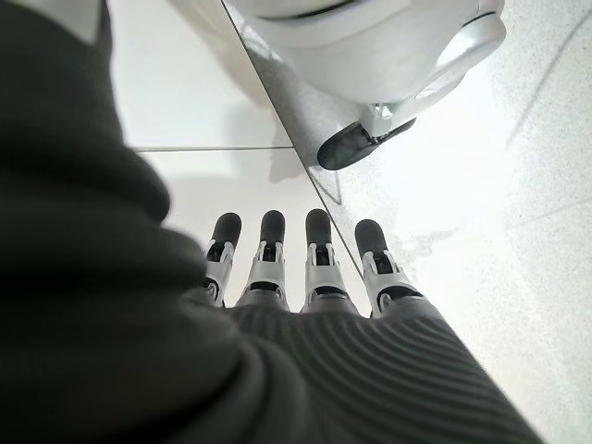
(1) What's the range from the camera to the spot at pixel (x=402, y=259)? Use a full sentence.
Solution: The distance between the lens and the spot at pixel (x=402, y=259) is 52.3 cm.
(2) Tell me if the spot at pixel (x=242, y=77) is nearer to the camera than 20 cm. Answer yes or no.
Solution: no
(3) By what amount is the spot at pixel (x=547, y=121) deeper than the spot at pixel (x=204, y=154)? Use a full sentence.
Solution: Taking the spot at pixel (x=204, y=154) as the reference, the spot at pixel (x=547, y=121) is farther away by 14.7 cm.
